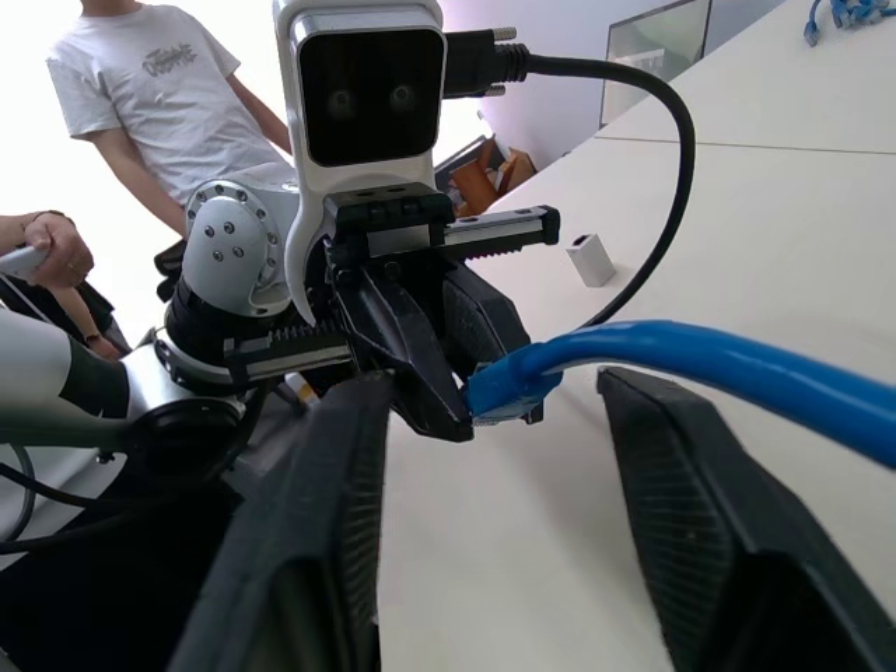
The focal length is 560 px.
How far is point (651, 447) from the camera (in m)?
0.079
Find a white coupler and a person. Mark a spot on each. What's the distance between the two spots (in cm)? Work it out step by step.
White coupler: at (590, 258), depth ≈ 39.4 cm
Person: at (153, 100), depth ≈ 103.6 cm
Offset across the image ≈ 76.6 cm
Depth offset = 103.6 − 39.4 = 64.2 cm
Total distance = √(offset across the image² + depth offset²) = √(76.6² + 64.2²) = 99.9 cm
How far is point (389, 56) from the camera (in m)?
0.147
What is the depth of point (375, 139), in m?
0.165
